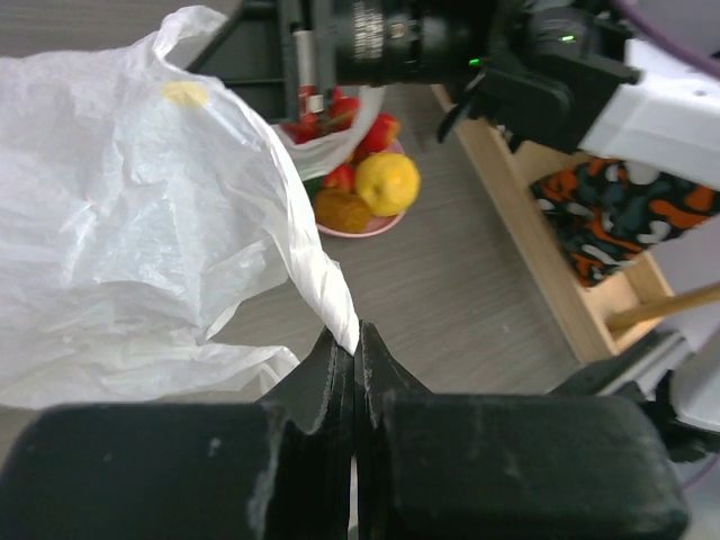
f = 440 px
I need to know which of the point at [520, 28] and the point at [593, 207] is farther from the camera. point at [593, 207]
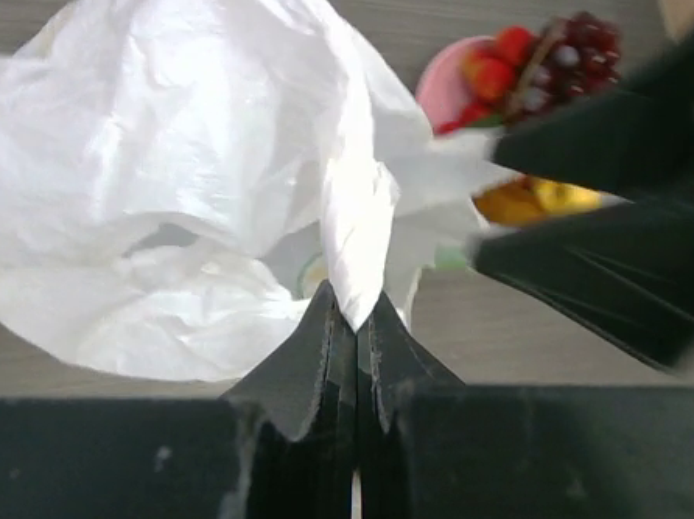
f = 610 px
I need to know which of the fruits seen at [545, 64] and the pink plate seen at [447, 81] is farther from the camera. pink plate
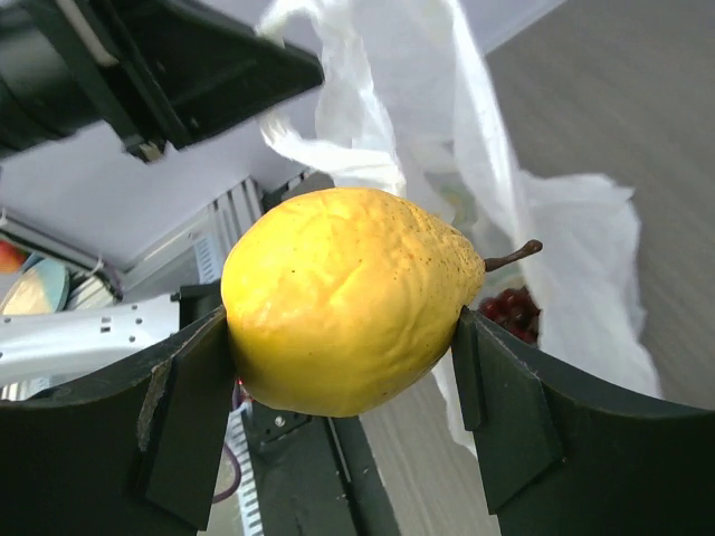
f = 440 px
I need to know which of the point at [326, 227] and the bag seen at [579, 268] is farther from the camera. bag seen at [579, 268]
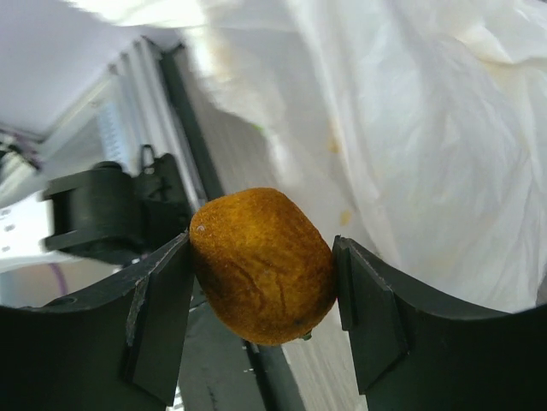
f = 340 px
I need to know which of the small orange fruit seen at [258, 261] and the point at [19, 231] is farther from the camera. point at [19, 231]
